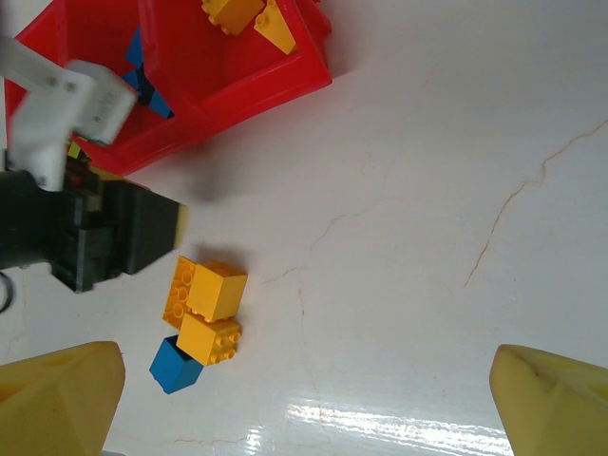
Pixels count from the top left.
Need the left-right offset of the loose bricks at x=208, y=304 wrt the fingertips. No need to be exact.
Close to 80 mm to the left.
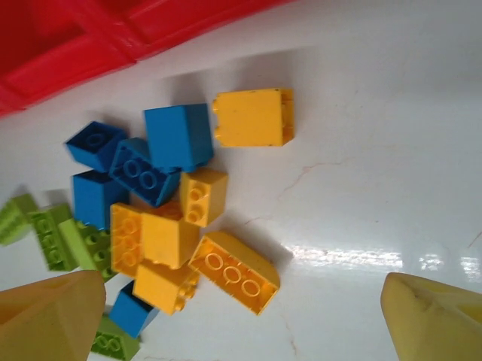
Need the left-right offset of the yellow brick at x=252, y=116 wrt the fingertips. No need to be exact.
Close to 5 mm to the right.
